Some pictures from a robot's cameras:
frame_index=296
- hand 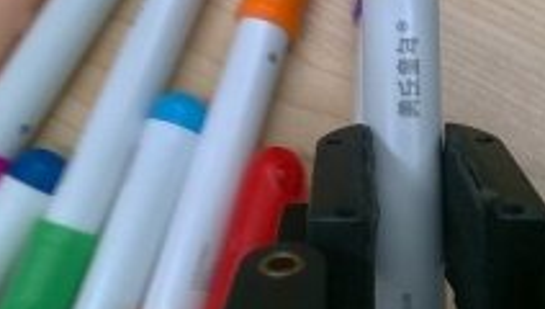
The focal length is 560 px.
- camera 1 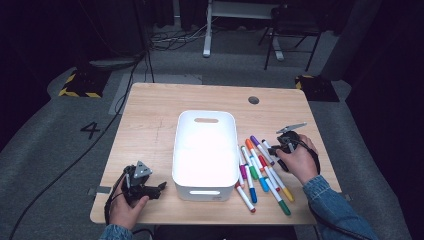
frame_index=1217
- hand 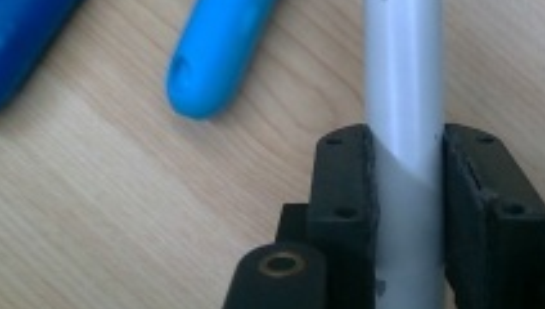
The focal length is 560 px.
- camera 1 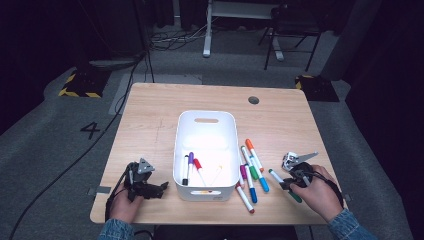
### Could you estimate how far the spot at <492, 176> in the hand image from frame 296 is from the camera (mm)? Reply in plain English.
It's roughly 78 mm from the lens.

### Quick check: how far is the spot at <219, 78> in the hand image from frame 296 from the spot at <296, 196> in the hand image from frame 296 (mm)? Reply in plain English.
They're about 45 mm apart.

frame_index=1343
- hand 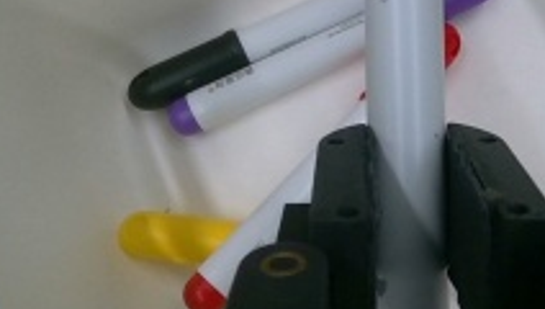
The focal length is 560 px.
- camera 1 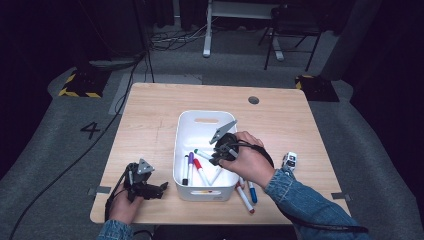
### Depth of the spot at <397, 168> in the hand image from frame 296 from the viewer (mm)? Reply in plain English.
Looks like 92 mm.

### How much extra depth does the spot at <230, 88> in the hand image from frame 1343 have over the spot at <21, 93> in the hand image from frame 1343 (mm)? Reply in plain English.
It's 31 mm deeper.

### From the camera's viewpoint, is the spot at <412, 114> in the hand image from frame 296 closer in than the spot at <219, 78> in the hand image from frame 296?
yes

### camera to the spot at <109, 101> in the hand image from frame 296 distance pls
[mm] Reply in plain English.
Somewhere near 152 mm.

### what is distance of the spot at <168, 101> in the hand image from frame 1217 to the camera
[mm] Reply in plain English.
About 131 mm.

